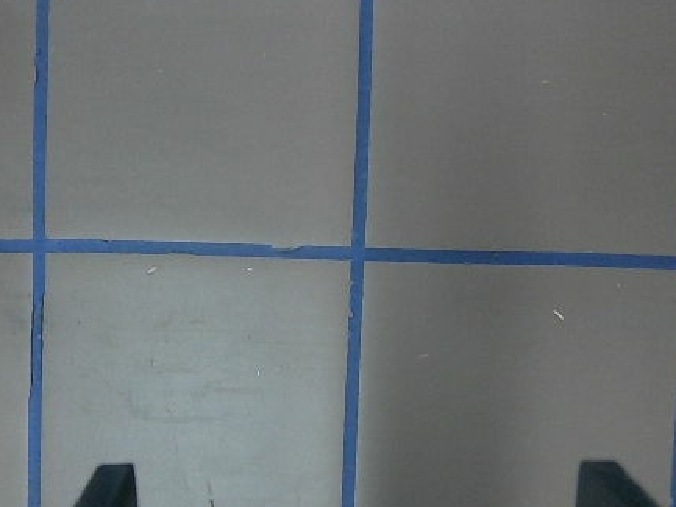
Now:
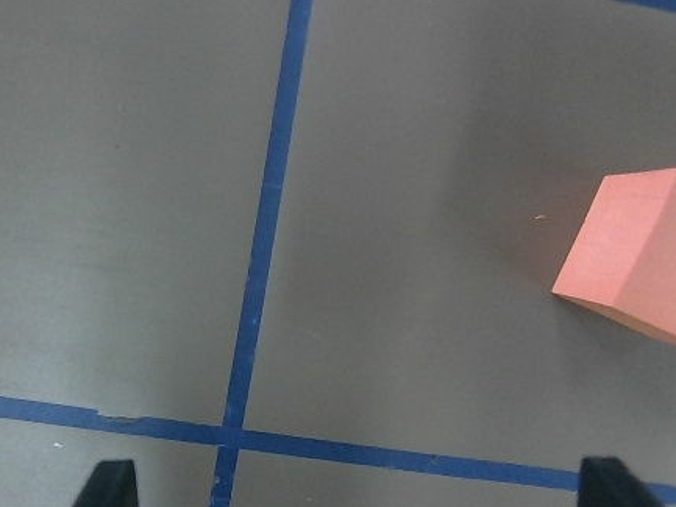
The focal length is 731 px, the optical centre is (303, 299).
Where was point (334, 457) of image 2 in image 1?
[428, 260]
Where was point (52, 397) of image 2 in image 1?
[243, 239]
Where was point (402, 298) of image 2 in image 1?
[459, 148]
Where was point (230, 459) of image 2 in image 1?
[359, 268]
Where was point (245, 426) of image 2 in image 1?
[367, 245]
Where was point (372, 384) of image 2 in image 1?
[447, 207]
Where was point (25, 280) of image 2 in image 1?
[220, 167]
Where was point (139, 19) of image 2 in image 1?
out of view
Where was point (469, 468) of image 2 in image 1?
[522, 258]
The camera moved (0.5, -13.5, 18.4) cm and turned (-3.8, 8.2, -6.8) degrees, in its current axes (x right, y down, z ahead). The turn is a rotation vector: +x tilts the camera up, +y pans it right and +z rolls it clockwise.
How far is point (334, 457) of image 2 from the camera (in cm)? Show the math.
In image 1: (428, 260)
Lens distortion: small
Corrected for the turn = (428, 260) rotated by (3.8, -8.2, 6.8) degrees = (329, 221)
Disparity in y = 221 - 457 = -236 px
Pixels from centre = 221 - 299 = -78 px
Depth = (focal length × move down - pixels from centre × move ahead) / disparity = (731 × (-13.5) - (-78) × 18.4) / (-236) = (-9868.5 - (-1435.2)) / (-236) = -8433.3 / (-236) = 35.7 cm
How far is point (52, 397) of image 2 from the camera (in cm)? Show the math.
In image 1: (243, 239)
Lens distortion: small
Corrected for the turn = (243, 239) rotated by (3.8, -8.2, 6.8) degrees = (146, 175)
Disparity in y = 175 - 397 = -222 px
Pixels from centre = 175 - 299 = -124 px
Depth = (focal length × move down - pixels from centre × move ahead) / disparity = (731 × (-13.5) - (-124) × 18.4) / (-222) = (-9868.5 - (-2281.6)) / (-222) = -7586.9 / (-222) = 34.2 cm
